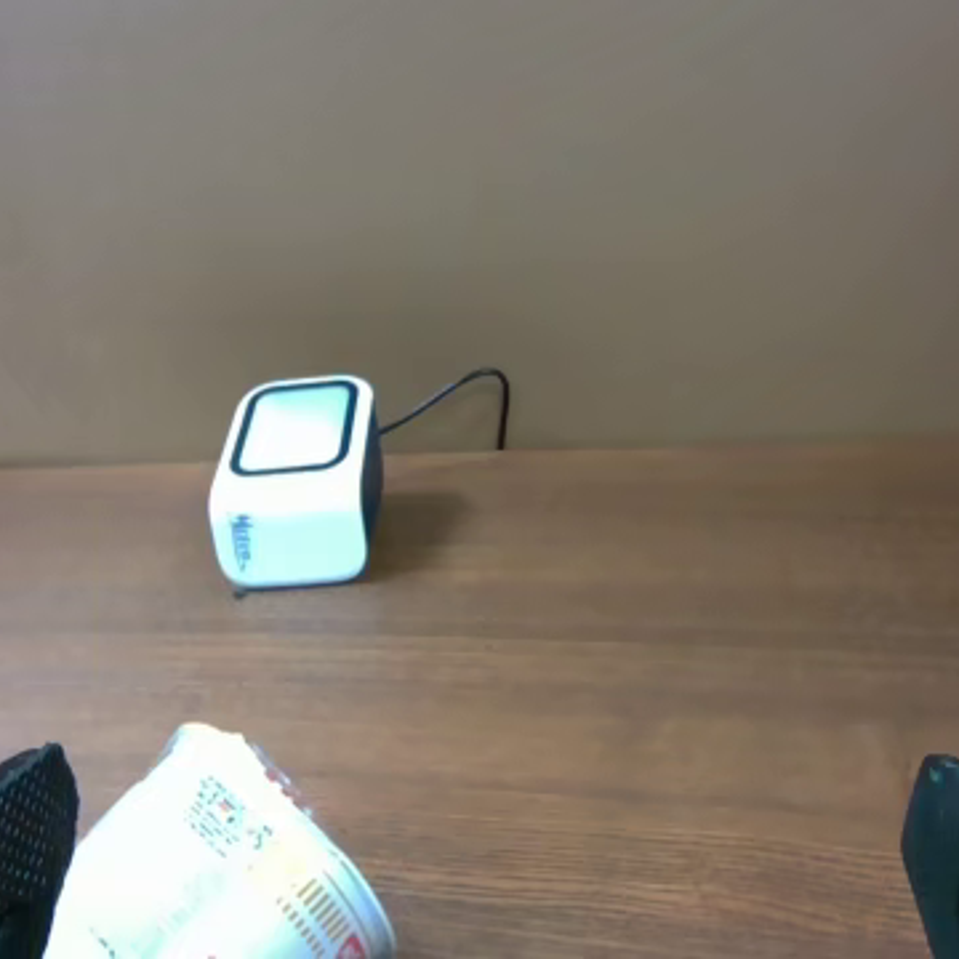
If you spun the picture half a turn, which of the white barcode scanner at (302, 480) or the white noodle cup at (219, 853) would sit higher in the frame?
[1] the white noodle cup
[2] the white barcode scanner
1
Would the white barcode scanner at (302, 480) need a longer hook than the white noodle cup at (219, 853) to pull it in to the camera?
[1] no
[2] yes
2
